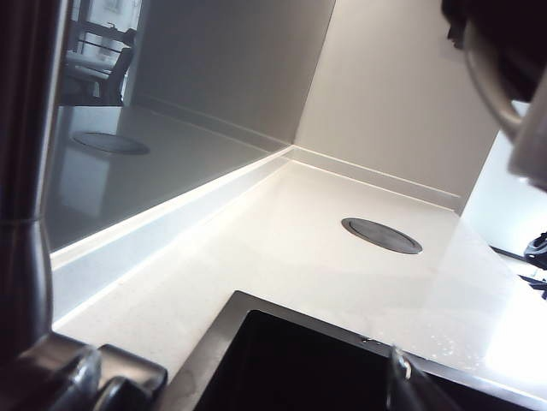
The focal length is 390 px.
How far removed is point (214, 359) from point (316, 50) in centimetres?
103.3

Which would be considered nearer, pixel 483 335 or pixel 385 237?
pixel 483 335

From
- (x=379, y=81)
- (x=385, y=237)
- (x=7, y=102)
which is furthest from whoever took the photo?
(x=379, y=81)

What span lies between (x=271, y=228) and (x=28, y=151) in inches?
20.84

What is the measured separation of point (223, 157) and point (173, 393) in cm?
43.9

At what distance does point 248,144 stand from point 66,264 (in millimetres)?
508

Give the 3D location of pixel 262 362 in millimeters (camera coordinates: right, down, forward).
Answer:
(-18, 159, 396)

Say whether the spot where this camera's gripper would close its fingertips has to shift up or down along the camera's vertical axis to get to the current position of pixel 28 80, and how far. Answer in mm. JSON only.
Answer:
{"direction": "up", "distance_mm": 79}

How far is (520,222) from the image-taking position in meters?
3.418

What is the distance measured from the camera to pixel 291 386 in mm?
395

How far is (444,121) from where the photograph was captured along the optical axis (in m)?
1.201

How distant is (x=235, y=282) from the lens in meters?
0.446

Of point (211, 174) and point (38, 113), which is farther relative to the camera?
point (211, 174)

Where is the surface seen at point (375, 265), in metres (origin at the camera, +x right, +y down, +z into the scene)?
(0.153, 0.094, 0.624)

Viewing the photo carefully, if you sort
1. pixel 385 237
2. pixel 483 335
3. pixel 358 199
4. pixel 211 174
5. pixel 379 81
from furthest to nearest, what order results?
pixel 379 81
pixel 358 199
pixel 385 237
pixel 211 174
pixel 483 335

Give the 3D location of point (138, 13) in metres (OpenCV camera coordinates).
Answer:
(-0.116, -0.157, 0.318)

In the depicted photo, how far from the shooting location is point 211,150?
584 mm

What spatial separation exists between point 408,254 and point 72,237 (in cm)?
57.0

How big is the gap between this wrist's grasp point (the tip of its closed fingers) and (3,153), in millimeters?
108

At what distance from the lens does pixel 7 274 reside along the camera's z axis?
0.142 meters

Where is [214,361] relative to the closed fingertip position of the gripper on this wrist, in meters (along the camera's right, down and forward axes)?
(-0.043, 0.084, 0.212)

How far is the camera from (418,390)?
0.263ft

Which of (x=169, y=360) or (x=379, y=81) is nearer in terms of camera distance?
(x=169, y=360)

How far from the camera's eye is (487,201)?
11.289ft

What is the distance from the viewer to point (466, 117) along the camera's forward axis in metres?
1.187

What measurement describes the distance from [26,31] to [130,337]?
0.832 feet

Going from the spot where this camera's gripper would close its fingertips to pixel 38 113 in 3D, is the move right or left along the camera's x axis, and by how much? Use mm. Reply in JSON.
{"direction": "left", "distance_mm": 73}
